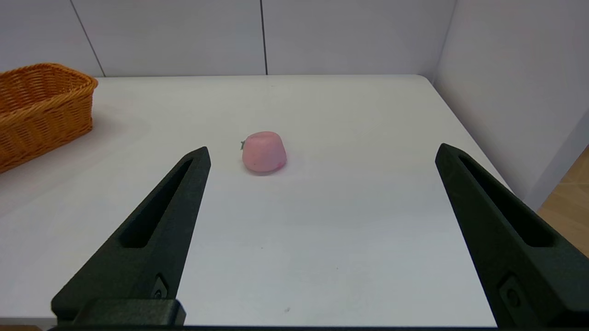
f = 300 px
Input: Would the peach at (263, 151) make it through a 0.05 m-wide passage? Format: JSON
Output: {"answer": false}
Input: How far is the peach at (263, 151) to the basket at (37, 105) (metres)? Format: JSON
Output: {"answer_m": 0.379}
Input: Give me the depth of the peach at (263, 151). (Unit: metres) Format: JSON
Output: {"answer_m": 0.426}
